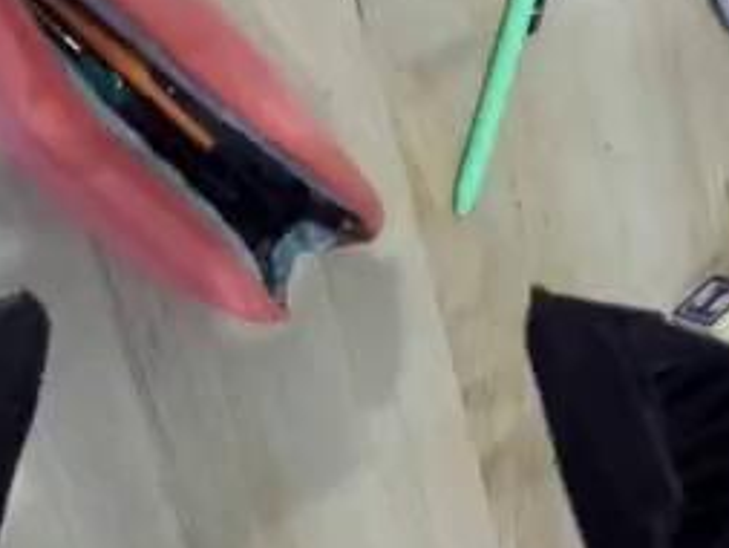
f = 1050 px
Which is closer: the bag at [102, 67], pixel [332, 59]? The bag at [102, 67]
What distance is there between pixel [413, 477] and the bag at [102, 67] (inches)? 9.5 in
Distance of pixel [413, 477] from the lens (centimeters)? 48.0 cm
